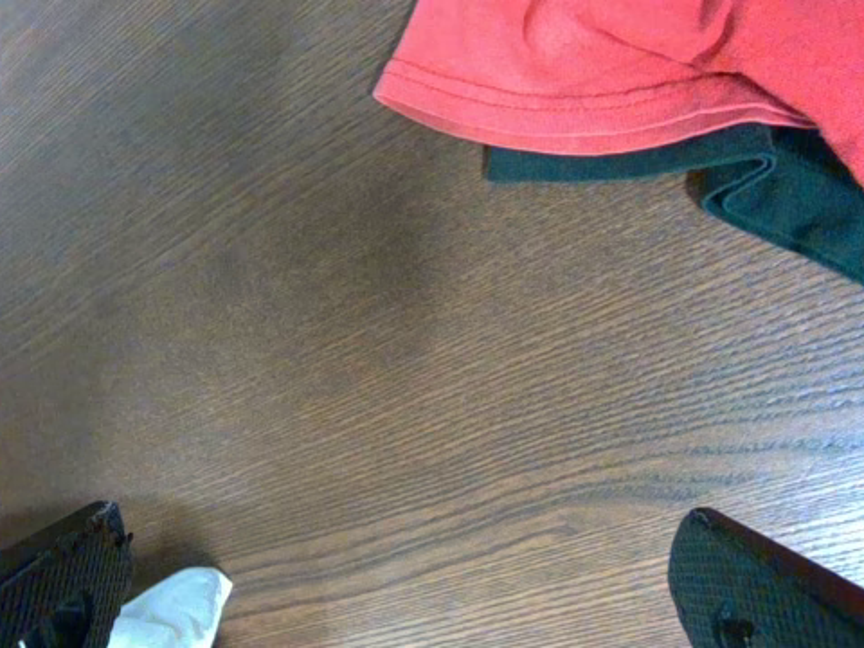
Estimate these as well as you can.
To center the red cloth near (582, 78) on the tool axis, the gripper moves 6.4cm right and 6.4cm up.
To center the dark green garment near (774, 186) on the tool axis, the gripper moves 12.1cm right and 3.3cm up.
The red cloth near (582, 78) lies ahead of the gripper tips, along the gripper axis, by 15.4cm.
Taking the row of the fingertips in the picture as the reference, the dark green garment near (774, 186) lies above it.
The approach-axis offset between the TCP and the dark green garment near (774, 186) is 11.8cm.
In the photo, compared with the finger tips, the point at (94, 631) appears lower.
